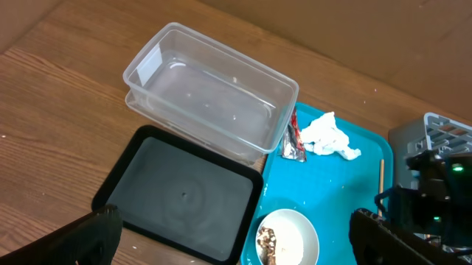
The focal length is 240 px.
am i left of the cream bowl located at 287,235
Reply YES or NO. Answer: YES.
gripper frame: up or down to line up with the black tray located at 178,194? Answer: Down.
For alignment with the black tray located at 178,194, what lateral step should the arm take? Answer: 11 centimetres left.
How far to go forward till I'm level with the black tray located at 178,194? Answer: 29 centimetres.
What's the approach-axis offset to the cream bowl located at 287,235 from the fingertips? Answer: 26 centimetres.
